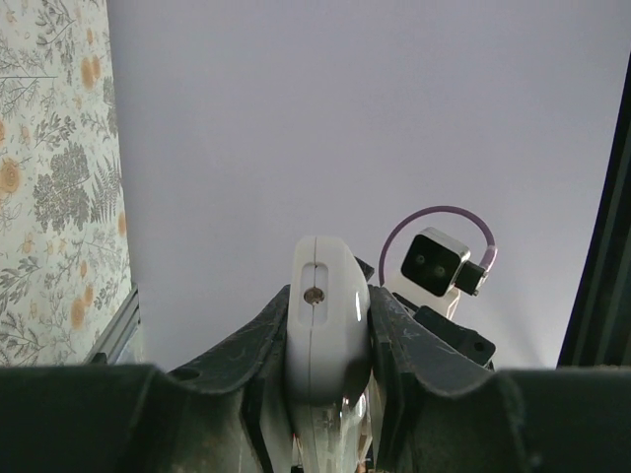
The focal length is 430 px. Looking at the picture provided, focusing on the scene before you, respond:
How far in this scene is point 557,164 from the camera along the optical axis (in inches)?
32.90

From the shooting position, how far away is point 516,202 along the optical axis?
33.41 inches

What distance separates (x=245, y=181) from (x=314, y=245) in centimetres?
67.0

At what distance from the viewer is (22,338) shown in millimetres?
399

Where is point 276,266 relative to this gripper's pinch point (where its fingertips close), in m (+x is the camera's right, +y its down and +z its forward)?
(-0.081, 0.037, 0.670)

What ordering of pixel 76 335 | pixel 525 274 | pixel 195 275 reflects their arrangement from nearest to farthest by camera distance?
1. pixel 76 335
2. pixel 195 275
3. pixel 525 274

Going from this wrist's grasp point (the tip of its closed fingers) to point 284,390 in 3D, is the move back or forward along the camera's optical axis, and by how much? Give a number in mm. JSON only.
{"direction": "back", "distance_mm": 52}

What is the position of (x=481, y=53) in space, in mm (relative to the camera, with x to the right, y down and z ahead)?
(305, -336, 758)

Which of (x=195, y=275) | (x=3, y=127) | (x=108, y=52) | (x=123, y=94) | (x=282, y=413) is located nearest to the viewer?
(x=282, y=413)

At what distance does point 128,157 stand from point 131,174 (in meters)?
0.03

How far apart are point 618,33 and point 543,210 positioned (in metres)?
0.36

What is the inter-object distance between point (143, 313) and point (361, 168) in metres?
0.49

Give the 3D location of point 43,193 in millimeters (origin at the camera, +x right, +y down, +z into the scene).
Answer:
(-274, -43, 445)

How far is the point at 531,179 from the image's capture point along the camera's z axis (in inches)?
33.03

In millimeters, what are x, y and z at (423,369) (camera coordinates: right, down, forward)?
(20, 24, 77)

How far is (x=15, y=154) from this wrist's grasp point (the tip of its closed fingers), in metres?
0.38

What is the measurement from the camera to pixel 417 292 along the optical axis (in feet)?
1.10

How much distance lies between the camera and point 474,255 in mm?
871

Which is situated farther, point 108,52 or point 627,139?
point 627,139

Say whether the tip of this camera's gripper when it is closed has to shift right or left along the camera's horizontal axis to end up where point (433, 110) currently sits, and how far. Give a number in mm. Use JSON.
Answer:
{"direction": "right", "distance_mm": 211}

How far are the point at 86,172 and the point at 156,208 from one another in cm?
20.2

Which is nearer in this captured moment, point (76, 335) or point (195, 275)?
point (76, 335)

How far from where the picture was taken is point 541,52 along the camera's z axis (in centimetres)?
77.0

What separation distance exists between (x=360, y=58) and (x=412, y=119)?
144 mm

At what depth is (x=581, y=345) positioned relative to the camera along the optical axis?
2254 mm

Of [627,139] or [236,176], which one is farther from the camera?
[627,139]

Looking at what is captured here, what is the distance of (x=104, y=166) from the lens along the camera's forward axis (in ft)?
2.06
